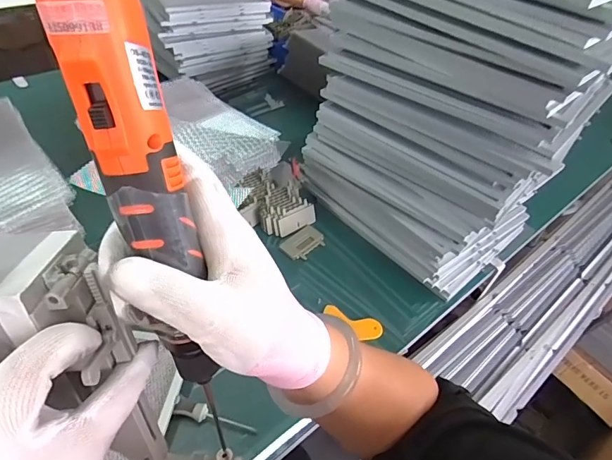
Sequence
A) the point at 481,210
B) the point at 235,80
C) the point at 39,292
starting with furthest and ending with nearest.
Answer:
the point at 235,80, the point at 481,210, the point at 39,292

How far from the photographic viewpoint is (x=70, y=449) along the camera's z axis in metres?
0.206

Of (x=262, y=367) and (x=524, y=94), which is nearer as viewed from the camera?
(x=262, y=367)

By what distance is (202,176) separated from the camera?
218mm

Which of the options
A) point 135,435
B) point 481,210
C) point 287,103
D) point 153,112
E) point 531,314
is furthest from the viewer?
point 287,103

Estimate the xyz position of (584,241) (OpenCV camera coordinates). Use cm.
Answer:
(66.6, 2.8, 99.1)

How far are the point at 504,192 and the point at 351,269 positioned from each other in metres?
0.376

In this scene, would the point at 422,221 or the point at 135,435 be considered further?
the point at 422,221

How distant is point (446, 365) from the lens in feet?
3.128

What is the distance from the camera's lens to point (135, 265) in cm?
18.8

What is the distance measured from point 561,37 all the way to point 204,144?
0.631 metres

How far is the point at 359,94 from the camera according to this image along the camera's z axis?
64.8cm

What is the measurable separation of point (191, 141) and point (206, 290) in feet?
2.331

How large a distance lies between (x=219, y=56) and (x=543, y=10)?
866 millimetres

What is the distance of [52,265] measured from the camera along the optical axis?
0.697 feet

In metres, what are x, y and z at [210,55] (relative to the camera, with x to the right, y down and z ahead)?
(-0.249, -0.454, 1.093)

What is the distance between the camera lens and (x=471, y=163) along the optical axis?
584 millimetres

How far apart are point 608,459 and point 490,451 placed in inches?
37.54

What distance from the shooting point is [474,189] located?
586 millimetres

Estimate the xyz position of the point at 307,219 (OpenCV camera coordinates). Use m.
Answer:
(0.004, -0.020, 0.836)

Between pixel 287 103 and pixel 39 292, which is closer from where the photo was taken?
pixel 39 292

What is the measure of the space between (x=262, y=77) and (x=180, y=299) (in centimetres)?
119.0

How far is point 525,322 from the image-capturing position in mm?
853
